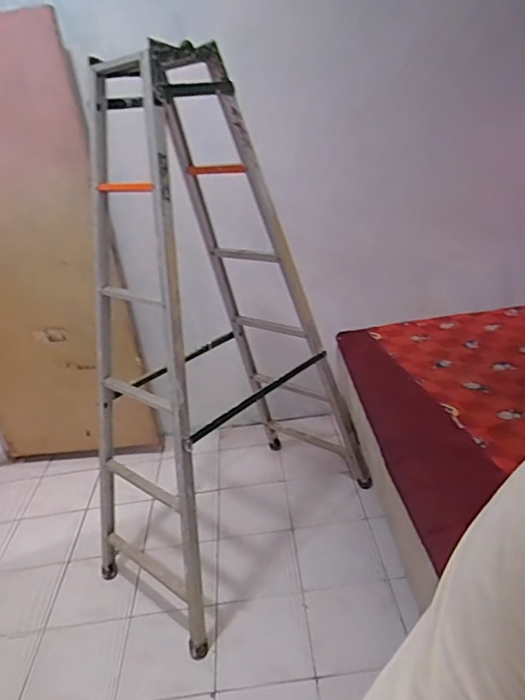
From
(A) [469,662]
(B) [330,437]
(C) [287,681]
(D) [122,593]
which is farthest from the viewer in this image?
(B) [330,437]

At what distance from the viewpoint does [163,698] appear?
152.4 cm

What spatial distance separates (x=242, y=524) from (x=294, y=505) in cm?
28.6

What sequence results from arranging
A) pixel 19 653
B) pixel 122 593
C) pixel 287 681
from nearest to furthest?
pixel 287 681
pixel 19 653
pixel 122 593

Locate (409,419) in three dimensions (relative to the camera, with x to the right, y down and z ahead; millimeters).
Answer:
(493, 233, 1723)

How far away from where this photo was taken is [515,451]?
1.496m

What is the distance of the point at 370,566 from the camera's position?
191.0 cm

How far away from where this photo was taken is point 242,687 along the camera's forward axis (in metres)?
1.519

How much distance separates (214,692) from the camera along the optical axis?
4.969 feet

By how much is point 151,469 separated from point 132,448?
15.4 centimetres

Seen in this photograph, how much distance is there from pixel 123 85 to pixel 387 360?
4.386 feet

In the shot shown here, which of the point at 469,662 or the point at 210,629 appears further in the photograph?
the point at 210,629

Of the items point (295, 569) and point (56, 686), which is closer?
point (56, 686)

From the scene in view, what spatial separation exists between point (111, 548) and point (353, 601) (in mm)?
904

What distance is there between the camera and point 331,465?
2.432 meters

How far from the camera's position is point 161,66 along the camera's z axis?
1.357 metres

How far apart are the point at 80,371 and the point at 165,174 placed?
1419 millimetres

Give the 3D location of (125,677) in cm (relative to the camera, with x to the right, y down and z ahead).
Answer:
(-41.8, 100.0, 156.9)

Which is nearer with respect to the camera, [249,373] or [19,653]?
[19,653]

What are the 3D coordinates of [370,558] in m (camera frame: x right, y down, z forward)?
(0.408, 0.786, 1.939)

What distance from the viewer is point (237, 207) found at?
175.8 cm

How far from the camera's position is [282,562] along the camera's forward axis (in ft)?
6.418

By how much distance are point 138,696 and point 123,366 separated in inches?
51.36
